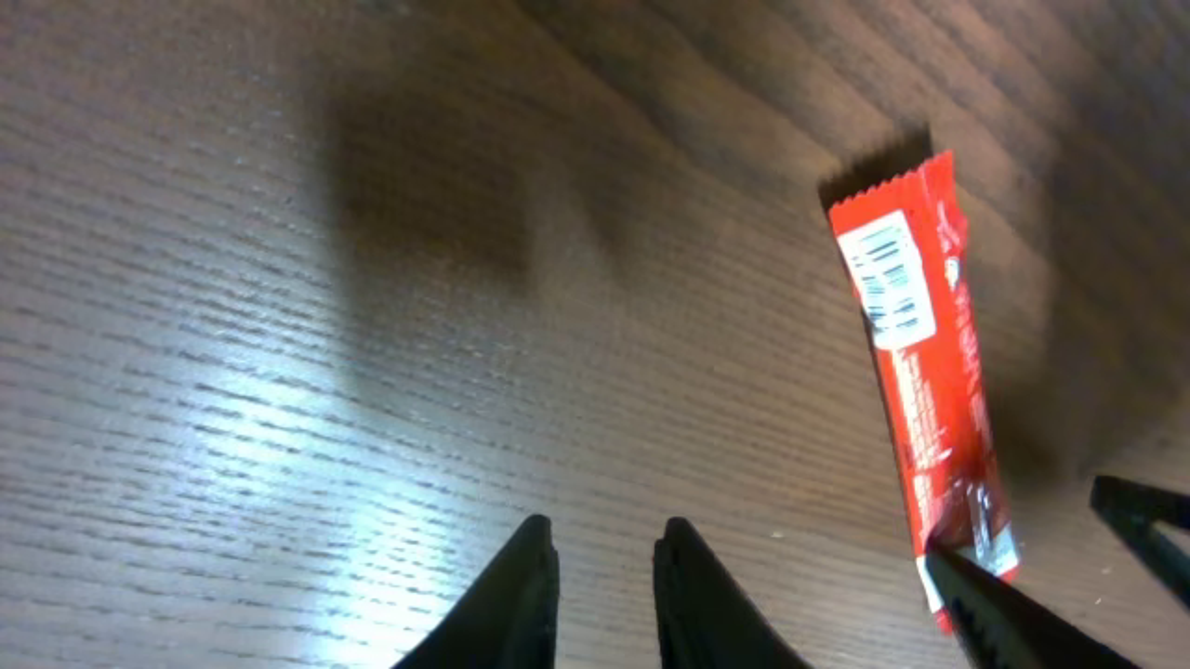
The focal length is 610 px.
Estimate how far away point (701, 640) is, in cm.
6.3
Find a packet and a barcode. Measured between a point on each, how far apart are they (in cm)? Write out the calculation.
Packet: pixel (899, 222), depth ≈ 14.7 cm
Barcode: pixel (882, 253), depth ≈ 14.9 cm
Gap across the image ≈ 0.8 cm
Depth gap = 14.9 - 14.7 = 0.2 cm
Total distance = √(gap across the image² + depth gap²) = √(0.8² + 0.2²) = 0.8 cm
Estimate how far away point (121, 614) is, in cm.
12.7
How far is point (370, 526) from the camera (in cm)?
13.8
